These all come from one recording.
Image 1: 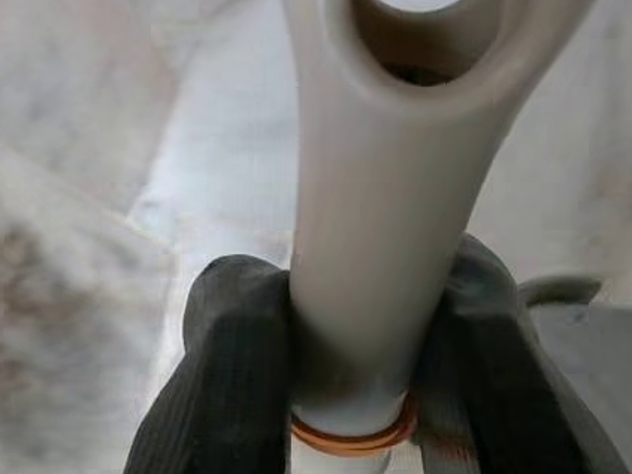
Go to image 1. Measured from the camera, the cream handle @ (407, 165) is 6 cm away.
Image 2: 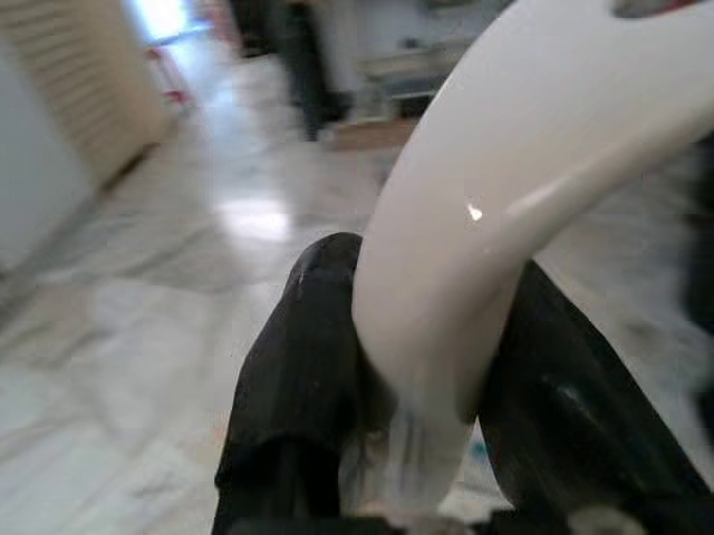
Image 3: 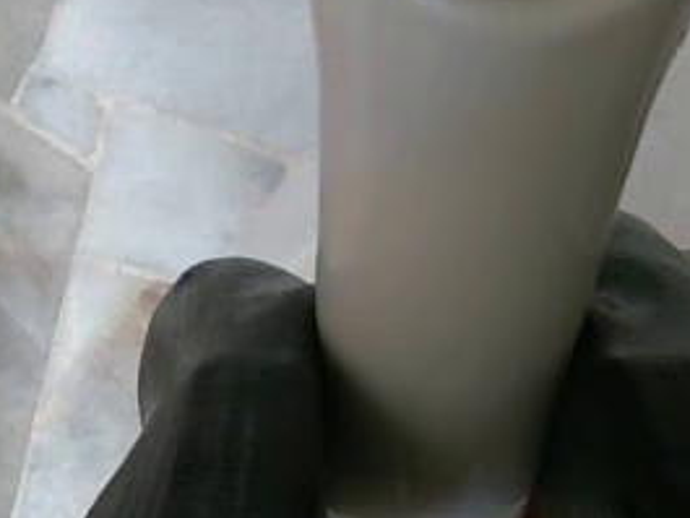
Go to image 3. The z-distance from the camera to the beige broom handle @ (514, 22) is 6 cm.
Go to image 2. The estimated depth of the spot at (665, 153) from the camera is 7 cm.
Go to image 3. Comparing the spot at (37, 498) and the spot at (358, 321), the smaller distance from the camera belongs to the spot at (358, 321).
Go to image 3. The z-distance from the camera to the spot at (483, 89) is 6 cm.
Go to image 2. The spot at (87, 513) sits 91 cm from the camera.
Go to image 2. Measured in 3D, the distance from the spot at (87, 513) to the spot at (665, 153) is 115 cm.
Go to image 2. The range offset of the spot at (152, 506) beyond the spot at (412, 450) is 82 cm.
